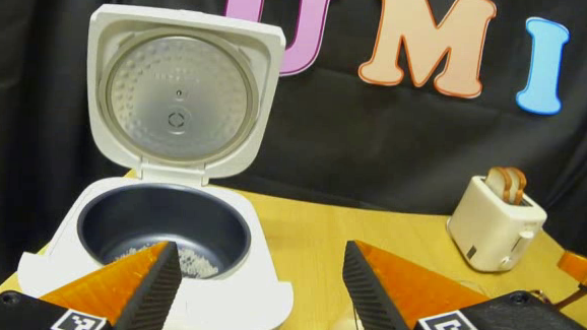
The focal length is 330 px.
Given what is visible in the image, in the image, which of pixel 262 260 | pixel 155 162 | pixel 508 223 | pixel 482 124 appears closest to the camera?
pixel 262 260

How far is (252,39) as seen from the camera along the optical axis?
12.68 inches

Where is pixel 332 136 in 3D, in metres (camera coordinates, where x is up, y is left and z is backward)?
(0.080, -0.100, -0.818)

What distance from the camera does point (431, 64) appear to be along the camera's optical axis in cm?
73.7

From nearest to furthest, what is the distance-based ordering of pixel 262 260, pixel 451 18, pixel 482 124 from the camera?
pixel 262 260
pixel 451 18
pixel 482 124

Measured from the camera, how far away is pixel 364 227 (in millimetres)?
730

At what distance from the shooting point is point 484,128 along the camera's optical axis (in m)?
0.797

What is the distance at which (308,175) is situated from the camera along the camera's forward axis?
0.860 metres

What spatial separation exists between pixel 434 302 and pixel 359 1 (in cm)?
77.8

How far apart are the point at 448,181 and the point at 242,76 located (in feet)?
2.393

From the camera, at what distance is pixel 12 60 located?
0.424 metres

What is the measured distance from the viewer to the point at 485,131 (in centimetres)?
79.9

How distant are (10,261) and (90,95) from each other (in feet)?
1.907

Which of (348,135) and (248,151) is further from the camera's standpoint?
(348,135)

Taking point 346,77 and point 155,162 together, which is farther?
point 346,77

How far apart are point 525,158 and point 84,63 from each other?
1239 mm

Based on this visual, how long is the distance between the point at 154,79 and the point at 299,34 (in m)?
0.494

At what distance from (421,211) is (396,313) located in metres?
0.868

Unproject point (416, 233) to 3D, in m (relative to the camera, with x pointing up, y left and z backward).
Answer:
(-0.196, -0.296, -0.736)

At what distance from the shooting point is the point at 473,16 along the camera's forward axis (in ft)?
2.247

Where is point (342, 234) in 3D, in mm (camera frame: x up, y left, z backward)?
(-173, -108, -693)

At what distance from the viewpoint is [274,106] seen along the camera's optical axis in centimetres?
79.0

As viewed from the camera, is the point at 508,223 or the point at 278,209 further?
the point at 278,209
